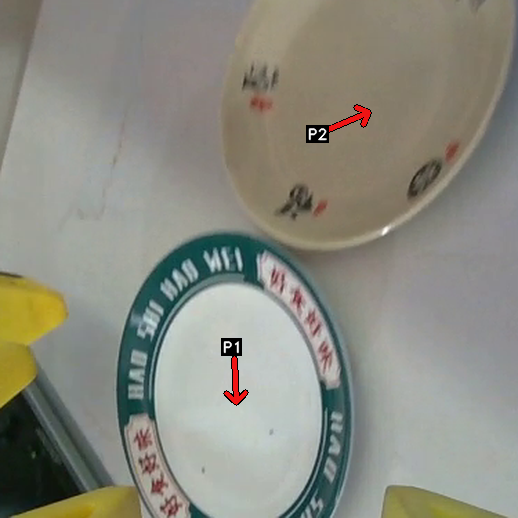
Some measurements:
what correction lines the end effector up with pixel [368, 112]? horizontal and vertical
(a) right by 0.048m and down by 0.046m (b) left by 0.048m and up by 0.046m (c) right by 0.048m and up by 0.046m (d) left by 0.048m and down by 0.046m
c
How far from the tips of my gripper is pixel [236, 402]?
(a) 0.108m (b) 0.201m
b
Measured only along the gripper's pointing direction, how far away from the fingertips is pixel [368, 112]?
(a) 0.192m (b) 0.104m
a
